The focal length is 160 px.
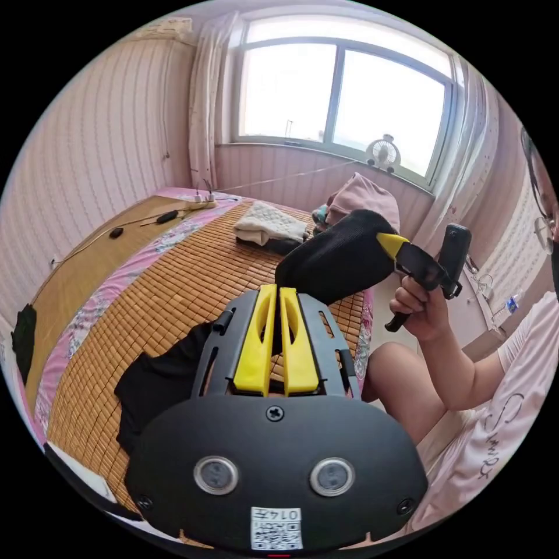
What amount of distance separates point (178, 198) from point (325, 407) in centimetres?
158.5

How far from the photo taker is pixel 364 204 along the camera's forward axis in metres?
0.479

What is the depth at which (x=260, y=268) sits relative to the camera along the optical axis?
66.4cm

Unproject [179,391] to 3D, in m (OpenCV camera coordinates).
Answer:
(-0.261, 0.270, 0.314)

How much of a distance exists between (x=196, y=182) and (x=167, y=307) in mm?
1684

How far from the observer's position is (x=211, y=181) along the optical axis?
1.491 meters

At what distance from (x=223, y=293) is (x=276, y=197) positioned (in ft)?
4.644

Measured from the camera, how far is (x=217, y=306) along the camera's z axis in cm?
52.5

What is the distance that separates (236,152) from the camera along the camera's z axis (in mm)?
1360

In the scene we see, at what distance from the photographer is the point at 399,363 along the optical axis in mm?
349

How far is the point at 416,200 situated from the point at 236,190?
186.7cm

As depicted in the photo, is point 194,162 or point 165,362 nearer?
point 165,362

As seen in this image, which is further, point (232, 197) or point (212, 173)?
point (212, 173)

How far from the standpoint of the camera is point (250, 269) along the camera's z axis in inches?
25.84

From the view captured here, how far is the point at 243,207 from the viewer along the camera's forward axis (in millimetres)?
1033

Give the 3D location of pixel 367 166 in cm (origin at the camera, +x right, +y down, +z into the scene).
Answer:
(74.3, -103.6, 110.1)

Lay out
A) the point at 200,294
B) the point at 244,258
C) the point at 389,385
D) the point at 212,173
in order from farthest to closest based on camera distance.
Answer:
the point at 212,173
the point at 244,258
the point at 200,294
the point at 389,385

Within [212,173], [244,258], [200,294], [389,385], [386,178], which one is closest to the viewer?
[389,385]

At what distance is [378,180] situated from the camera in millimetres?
1143

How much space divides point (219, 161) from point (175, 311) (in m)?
1.793

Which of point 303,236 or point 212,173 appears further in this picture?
point 212,173

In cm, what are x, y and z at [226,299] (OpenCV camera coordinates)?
(-19.7, 5.1, 54.8)

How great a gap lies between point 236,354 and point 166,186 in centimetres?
209.7
